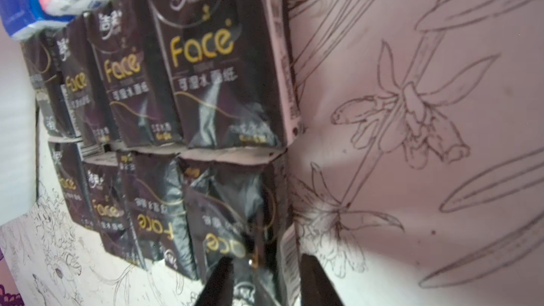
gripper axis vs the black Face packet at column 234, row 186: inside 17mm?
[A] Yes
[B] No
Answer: [B]
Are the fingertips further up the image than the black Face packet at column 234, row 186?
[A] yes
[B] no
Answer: [B]
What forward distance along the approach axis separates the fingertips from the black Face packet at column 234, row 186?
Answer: 1.3cm
